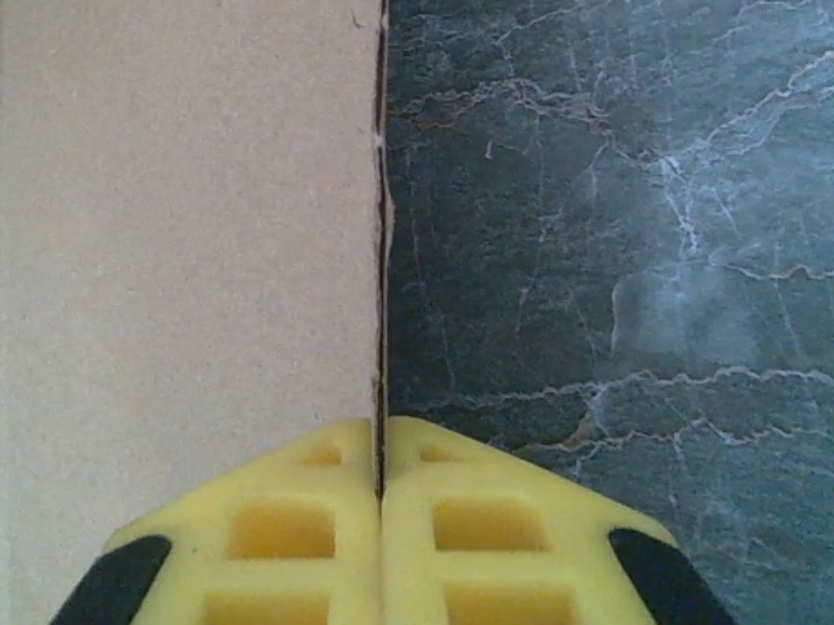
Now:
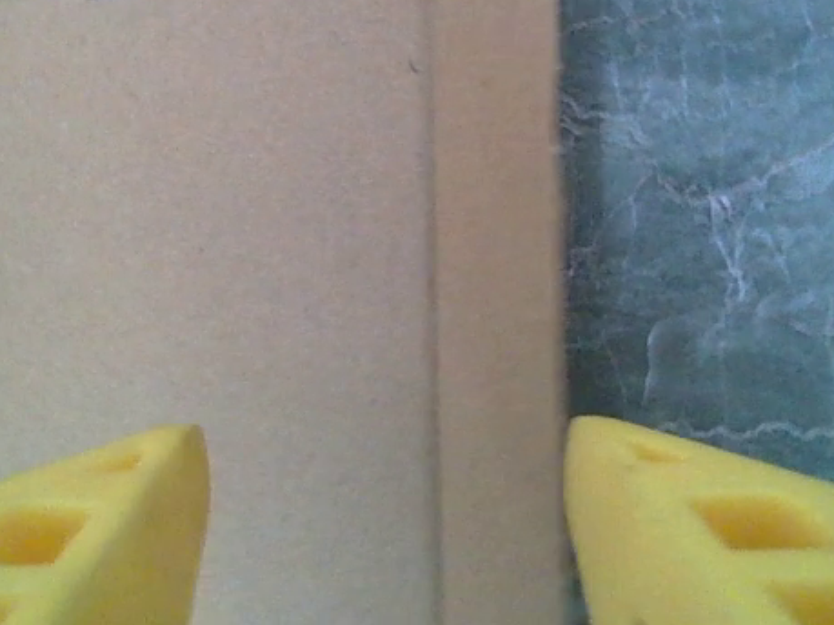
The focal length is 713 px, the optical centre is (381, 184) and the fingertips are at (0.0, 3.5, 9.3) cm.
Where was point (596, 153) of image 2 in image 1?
[559, 129]
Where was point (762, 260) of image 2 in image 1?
[710, 214]
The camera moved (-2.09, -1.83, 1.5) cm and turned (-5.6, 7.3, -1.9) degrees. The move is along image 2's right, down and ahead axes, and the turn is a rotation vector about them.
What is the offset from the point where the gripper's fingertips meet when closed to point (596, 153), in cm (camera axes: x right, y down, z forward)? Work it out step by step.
Same point in image 1: (559, 129)
Lens distortion: small
Without the rotation = (559, 129) rotated by (5.6, -7.3, 1.9) degrees = (469, 65)
Shift in x = 469 − 596 = -127 px
Pixels from centre = 469 − 381 = 88 px
Depth = (focal length × move right − pixels from centre × move ahead) / shift = (713 × (-2.09) − 88 × 1.5) / (-127) = (-1490.17 − 132) / (-127) = -1622.17 / (-127) = 12.8 cm
Right of the camera = (x − centre x) × depth / focal length = (596 − 381) × 12.8 / 713 = 3.9 cm
Down from the camera = (y − centre y) × depth / focal length = (153 − 184) × 12.8 / 713 = -0.6 cm
Offset = (right, down, depth) − fingertips = (3.9, -0.6, 12.8) − (0.0, 3.5, 9.3) = (3.9, -4.1, 3.5) cm
Is that point where the fingertips would close? no
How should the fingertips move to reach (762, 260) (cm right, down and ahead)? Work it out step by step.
Same point in image 1: (710, 214)
Lens distortion: small
Without the rotation = (710, 214) rotated by (5.6, -7.3, 1.9) degrees = (605, 153)
Shift in x = 605 − 762 = -157 px
Pixels from centre = 605 − 381 = 224 px
Depth = (focal length × move right − pixels from centre × move ahead) / shift = (713 × (-2.09) − 224 × 1.5) / (-157) = (-1490.17 − 336) / (-157) = -1826.17 / (-157) = 11.6 cm
Right of the camera = (x − centre x) × depth / focal length = (762 − 381) × 11.6 / 713 = 6.2 cm
Down from the camera = (y − centre y) × depth / focal length = (260 − 184) × 11.6 / 713 = 1.2 cm
Offset = (right, down, depth) − fingertips = (6.2, 1.2, 11.6) − (0.0, 3.5, 9.3) = (6.2, -2.3, 2.3) cm
Is that point where the fingertips would close? no
